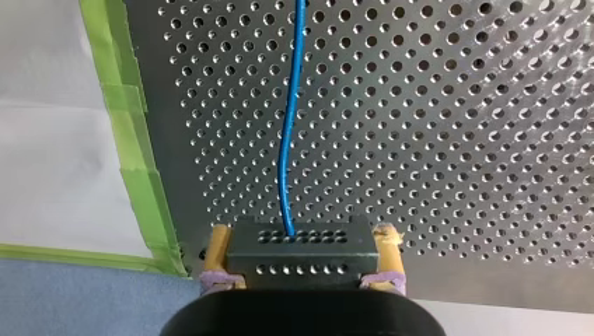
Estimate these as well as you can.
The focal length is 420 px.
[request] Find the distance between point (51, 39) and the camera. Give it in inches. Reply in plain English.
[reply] About 15 inches.
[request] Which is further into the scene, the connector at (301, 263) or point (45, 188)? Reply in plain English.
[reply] Point (45, 188) is the farther one.
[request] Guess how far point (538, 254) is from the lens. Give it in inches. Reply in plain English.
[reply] I'd say 16 inches.
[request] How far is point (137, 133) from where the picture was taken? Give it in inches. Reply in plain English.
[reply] 16 inches from the camera.
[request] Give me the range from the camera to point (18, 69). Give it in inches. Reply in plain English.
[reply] 16 inches from the camera.
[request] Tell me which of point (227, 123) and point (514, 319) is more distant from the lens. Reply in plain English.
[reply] Point (514, 319), it's more distant.
